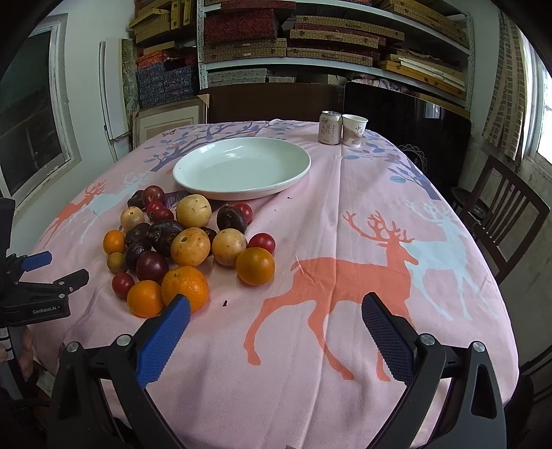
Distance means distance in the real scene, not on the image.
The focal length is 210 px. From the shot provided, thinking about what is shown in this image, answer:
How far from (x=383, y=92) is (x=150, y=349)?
1396 millimetres

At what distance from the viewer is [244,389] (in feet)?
0.422

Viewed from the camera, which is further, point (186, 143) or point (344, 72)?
point (344, 72)

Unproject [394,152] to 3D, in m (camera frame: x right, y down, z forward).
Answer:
(0.320, -0.227, 0.488)

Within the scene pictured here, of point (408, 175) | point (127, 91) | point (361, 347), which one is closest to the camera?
point (361, 347)

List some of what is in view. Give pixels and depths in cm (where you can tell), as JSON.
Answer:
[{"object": "empty white plate", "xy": [241, 169], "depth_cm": 39.6}, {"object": "bench", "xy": [503, 242]}]

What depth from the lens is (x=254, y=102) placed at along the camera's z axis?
1.149 metres

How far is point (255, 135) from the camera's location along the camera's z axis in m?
0.593

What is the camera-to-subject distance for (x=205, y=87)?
3.687ft

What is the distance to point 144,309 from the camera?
163mm

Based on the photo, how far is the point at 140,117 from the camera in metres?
1.166

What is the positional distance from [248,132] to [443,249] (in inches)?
23.88

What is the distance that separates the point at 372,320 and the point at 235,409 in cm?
11.7

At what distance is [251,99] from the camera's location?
3.732ft

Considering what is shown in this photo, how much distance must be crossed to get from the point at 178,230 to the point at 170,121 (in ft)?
4.560

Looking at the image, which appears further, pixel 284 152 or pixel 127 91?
pixel 127 91

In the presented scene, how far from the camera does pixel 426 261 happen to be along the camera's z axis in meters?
0.223

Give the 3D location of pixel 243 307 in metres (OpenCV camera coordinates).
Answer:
(-0.031, 0.066, 0.187)
